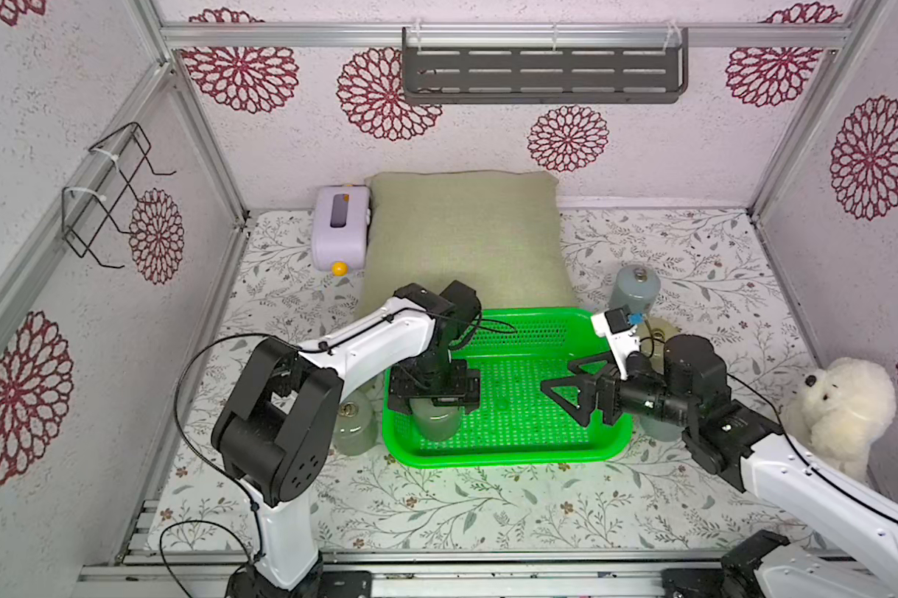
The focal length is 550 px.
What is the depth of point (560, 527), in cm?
82.0
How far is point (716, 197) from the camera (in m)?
1.26
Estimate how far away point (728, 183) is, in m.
1.25
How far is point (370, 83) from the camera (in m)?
1.04
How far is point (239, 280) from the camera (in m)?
1.13
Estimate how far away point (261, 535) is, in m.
0.57
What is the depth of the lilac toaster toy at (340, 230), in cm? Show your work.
Real span: about 11.6 cm
Edges: (311, 230), (370, 230)
Span in the image = 370 - 311 = 59 px
Distance = focal length * real span / span in the image = 550 * 11.6 / 59 = 108.1 cm
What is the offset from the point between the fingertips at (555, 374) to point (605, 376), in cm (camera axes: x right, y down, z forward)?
5.1, -1.5, -9.0
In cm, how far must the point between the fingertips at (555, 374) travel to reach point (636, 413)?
12.7
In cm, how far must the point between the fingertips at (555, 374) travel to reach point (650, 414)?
14.5
